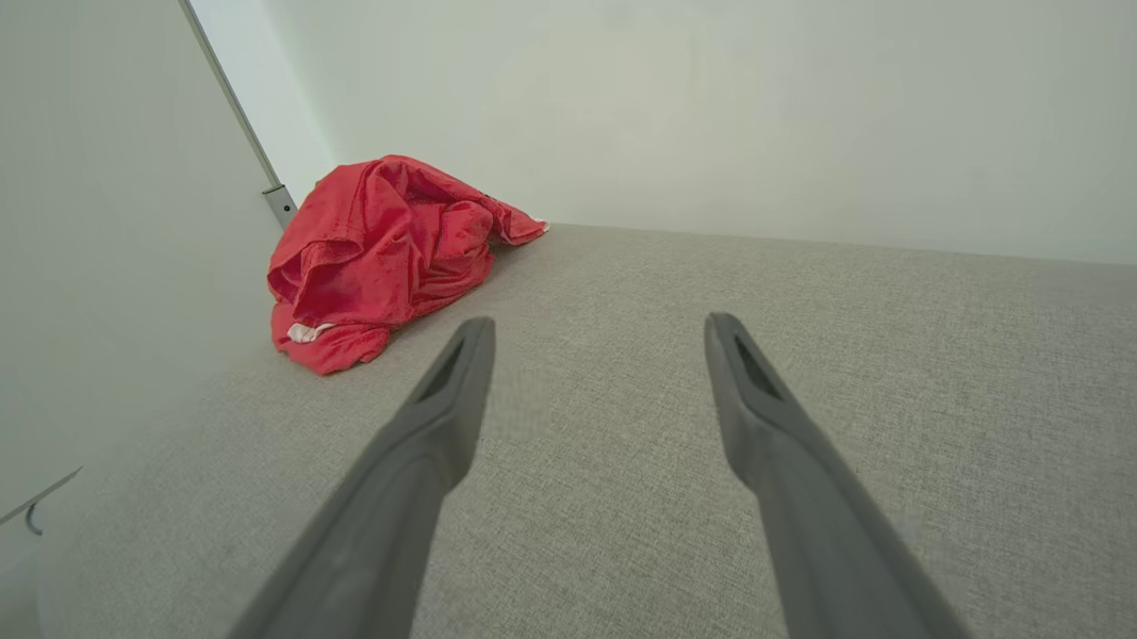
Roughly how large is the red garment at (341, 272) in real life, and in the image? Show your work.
Real size ≈ 20.2 cm
Edge pixels: (272, 322), (466, 184)
Apparent size = √((466 − 272)² + (322 − 184)²) = 238 px
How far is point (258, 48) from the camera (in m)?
1.01
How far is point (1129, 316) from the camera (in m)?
0.25
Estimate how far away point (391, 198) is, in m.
0.39
